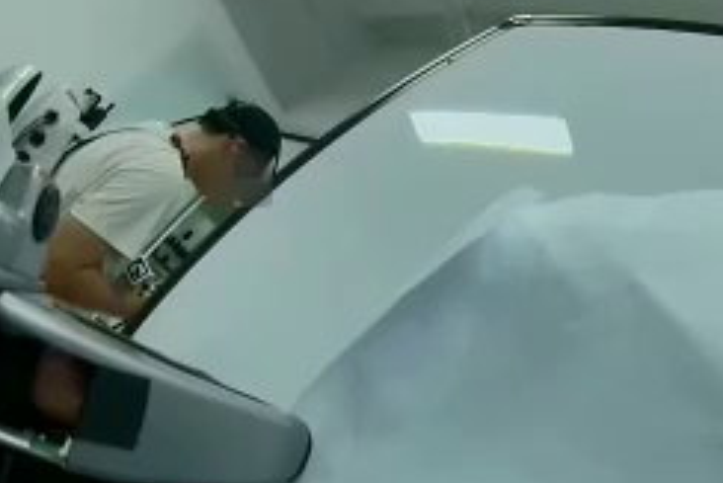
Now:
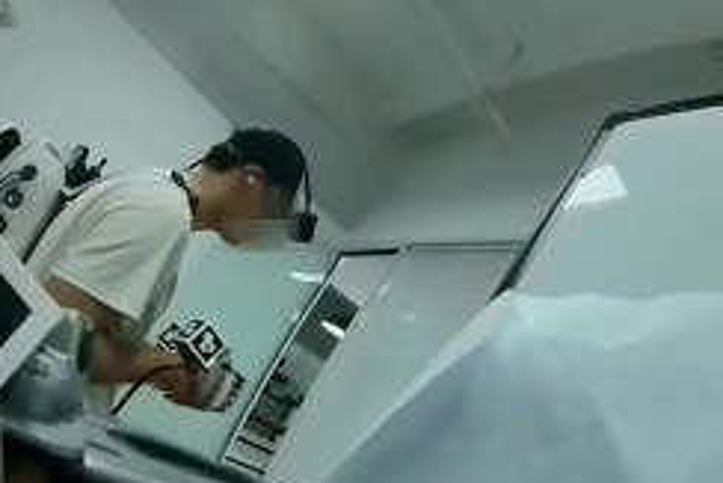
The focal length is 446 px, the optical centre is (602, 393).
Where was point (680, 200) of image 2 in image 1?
[516, 99]
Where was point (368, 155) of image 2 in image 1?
[331, 38]
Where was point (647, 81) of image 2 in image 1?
hidden
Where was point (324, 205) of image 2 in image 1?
[268, 77]
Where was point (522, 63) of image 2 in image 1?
out of view
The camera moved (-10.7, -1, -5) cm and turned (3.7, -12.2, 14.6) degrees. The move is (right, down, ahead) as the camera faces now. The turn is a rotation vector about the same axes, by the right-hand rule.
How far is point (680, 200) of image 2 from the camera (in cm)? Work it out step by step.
In image 1: (516, 99)
Lens distortion: too large to triangulate
Depth ≈ 34.0 cm
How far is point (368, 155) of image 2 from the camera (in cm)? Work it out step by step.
In image 1: (331, 38)
Lens distortion: too large to triangulate
Depth ≈ 308.6 cm
